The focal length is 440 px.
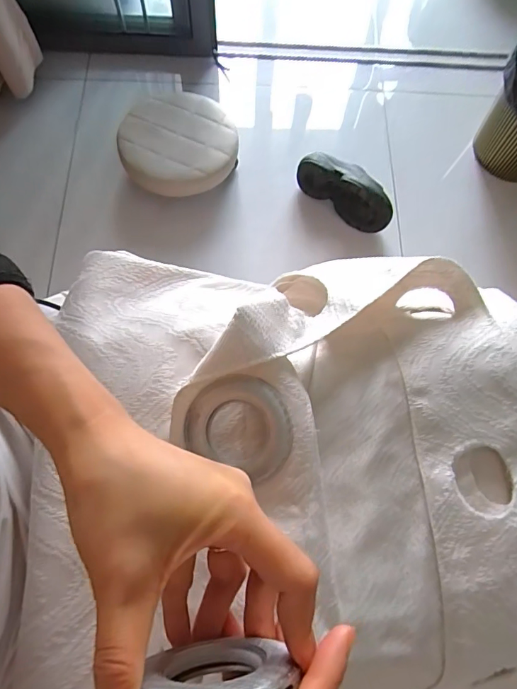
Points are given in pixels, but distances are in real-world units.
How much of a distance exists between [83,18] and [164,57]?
0.21 m

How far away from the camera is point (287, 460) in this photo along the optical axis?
0.949 ft

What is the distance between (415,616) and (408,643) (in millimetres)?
17

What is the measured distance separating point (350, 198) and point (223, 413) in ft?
2.57

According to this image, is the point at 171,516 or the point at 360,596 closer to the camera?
the point at 171,516

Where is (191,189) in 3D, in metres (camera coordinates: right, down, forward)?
(-0.148, -0.343, 0.963)

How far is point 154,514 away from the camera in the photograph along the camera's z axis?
0.18 metres

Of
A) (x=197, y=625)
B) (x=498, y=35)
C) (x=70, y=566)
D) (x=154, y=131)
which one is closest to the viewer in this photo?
(x=197, y=625)

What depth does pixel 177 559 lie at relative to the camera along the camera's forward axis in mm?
179

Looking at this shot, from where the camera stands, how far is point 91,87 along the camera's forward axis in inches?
43.90

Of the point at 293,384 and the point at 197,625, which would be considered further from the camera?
the point at 293,384

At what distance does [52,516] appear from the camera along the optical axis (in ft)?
0.94

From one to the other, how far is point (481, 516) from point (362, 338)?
0.15m

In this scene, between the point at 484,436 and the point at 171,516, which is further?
the point at 484,436

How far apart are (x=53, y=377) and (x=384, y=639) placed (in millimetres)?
261

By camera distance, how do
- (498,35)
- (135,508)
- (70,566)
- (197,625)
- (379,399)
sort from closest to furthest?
1. (135,508)
2. (197,625)
3. (70,566)
4. (379,399)
5. (498,35)

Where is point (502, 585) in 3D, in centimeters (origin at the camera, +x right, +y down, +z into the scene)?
(16.7, 16.5, 30.0)

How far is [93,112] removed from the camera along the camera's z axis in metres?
1.13

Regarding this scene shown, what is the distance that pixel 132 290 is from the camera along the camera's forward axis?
380 mm

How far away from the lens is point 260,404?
29.5cm

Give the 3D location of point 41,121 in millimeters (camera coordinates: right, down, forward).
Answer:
(-550, -566, 1108)

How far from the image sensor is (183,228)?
1.11 metres
